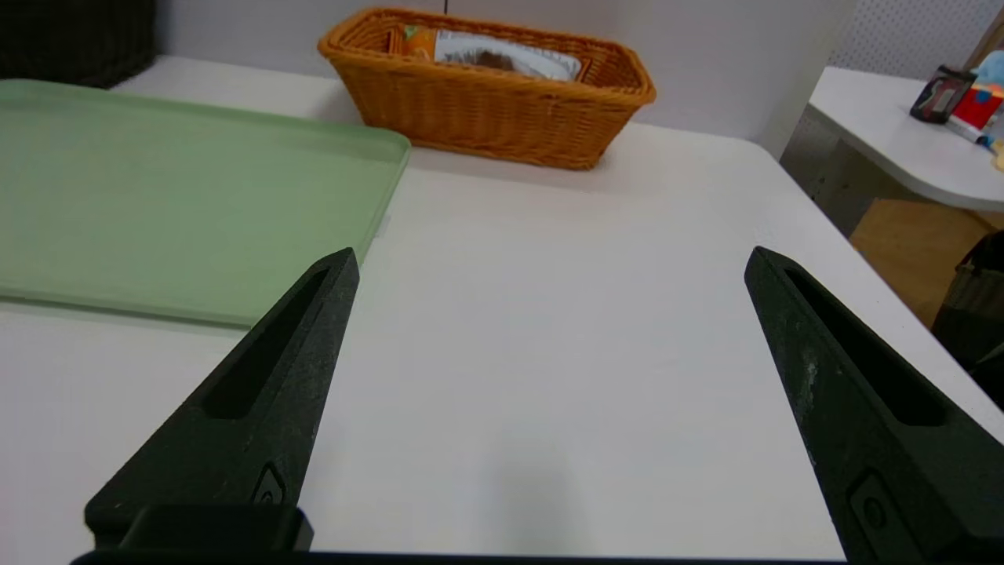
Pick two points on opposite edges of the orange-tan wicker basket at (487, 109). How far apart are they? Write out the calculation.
Physical size: about 26.2 cm
Edges: (323, 56), (632, 116)
Size in pixels = sqrt((632 - 323)^2 + (116 - 56)^2) = 315 px
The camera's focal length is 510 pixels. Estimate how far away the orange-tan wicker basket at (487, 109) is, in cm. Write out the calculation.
Distance from the camera = focal length * physical size / size in pixels = 510 * 26.2 / 315 = 42.4 cm
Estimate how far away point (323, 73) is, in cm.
59.5
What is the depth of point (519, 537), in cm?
20.8
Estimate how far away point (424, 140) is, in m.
0.483
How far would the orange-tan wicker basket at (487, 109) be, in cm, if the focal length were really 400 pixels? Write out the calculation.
Distance from the camera = focal length * physical size / size in pixels = 400 * 26.2 / 315 = 33.3 cm
